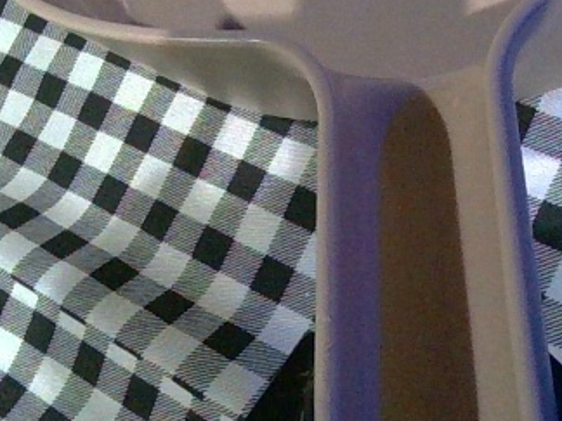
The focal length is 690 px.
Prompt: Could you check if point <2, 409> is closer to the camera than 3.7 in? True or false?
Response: false

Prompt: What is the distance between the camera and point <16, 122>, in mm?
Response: 239 mm

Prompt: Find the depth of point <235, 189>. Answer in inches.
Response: 7.8 in

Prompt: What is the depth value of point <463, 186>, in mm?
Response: 97 mm

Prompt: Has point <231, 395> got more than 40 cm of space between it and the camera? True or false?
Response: false

